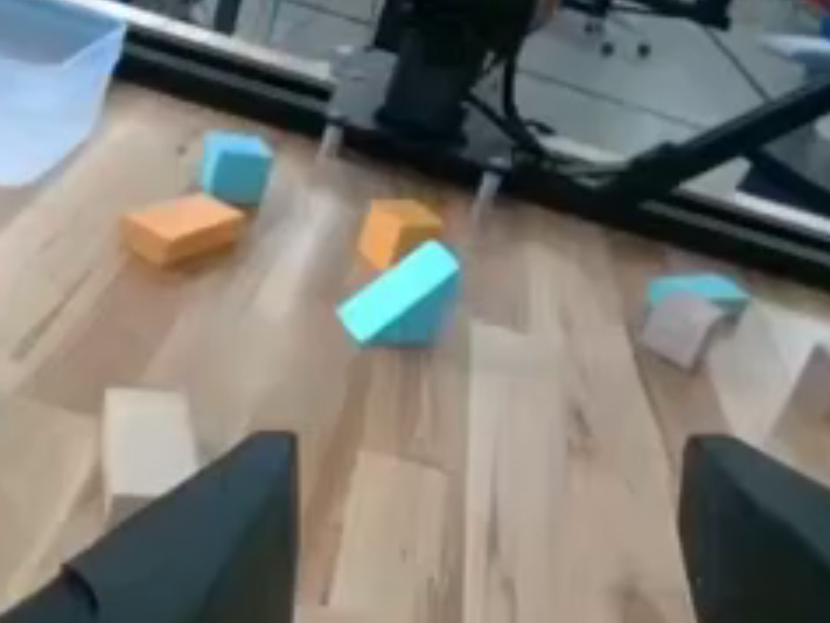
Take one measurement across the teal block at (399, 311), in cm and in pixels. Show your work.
Physical size ≈ 5.5 cm
Edges: (360, 341), (456, 271)
Apparent size = sqrt((456 - 360)^2 + (341 - 271)^2) = 119 px
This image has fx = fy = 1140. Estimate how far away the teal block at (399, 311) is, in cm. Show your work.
Distance from the camera = focal length * physical size / apparent size = 1140 * 5.5 / 119 = 52.7 cm
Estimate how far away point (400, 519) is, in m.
0.406
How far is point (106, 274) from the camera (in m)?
0.502
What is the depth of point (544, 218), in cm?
73.4
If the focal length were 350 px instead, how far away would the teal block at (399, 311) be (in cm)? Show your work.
Distance from the camera = focal length * physical size / apparent size = 350 * 5.5 / 119 = 16.2 cm
